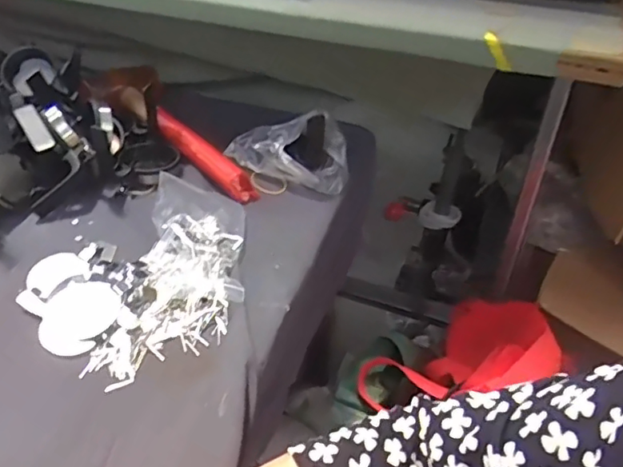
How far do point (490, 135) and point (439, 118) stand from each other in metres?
0.643

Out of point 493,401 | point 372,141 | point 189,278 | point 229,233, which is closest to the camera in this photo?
point 493,401

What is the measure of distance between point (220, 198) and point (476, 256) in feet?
2.843

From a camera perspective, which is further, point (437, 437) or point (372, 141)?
point (372, 141)

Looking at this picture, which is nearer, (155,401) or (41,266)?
(155,401)

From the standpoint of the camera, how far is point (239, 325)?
487 mm

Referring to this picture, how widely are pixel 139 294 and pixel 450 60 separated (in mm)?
377

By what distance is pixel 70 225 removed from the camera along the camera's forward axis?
0.591 meters

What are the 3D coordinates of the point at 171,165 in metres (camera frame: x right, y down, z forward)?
(-0.171, -0.082, 0.672)

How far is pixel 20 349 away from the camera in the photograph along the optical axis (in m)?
0.460

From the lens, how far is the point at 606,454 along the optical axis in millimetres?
259

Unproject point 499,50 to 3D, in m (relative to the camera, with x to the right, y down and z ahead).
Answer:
(0.172, -0.169, 0.527)

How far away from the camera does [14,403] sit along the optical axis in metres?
0.428

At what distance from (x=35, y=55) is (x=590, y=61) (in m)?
0.661

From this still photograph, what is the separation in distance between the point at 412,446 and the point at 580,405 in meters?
0.116

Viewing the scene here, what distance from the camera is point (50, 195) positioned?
60.4 cm

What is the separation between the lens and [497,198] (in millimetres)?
1180

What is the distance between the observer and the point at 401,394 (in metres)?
0.789

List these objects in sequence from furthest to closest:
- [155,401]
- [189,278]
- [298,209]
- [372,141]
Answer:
[372,141]
[298,209]
[189,278]
[155,401]

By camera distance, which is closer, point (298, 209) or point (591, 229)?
point (298, 209)

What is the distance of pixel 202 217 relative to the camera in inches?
22.95

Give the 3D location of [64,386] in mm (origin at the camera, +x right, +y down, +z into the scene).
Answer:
(-198, 123, 441)

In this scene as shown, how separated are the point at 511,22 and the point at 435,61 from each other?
0.085m
